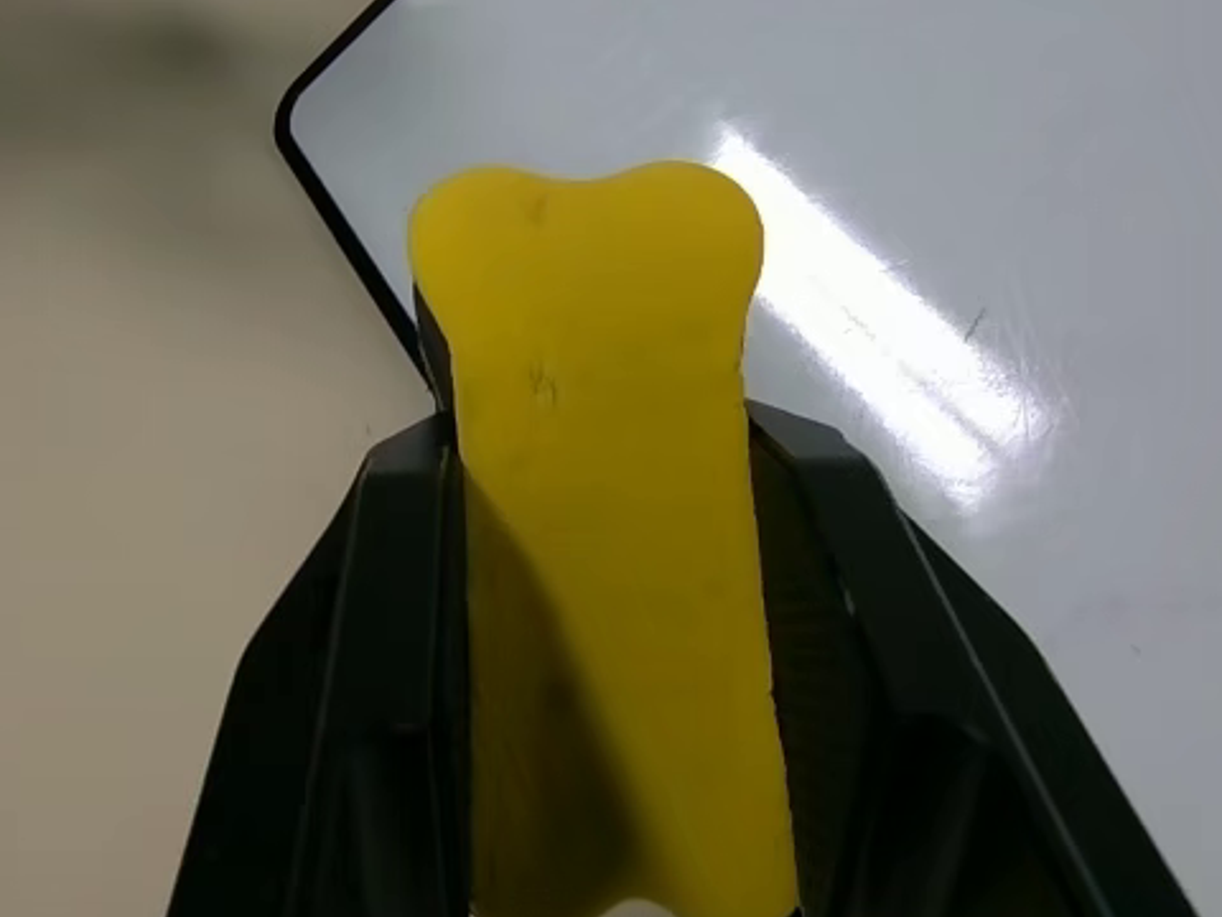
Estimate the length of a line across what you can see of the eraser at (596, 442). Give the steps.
True size ≈ 6.1 cm
Edge pixels: (582, 181), (621, 898)
Size in pixels = √((621 − 582)² + (898 − 181)²) = 718 px
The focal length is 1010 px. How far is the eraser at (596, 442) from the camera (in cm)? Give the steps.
Distance from the camera = focal length × true size / size in pixels = 1010 × 6.1 / 718 = 8.6 cm
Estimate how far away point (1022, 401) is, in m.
0.15
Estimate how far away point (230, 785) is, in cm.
6.1
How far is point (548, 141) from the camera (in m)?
0.20
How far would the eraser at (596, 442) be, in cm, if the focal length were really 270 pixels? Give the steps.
Distance from the camera = focal length × true size / size in pixels = 270 × 6.1 / 718 = 2.3 cm
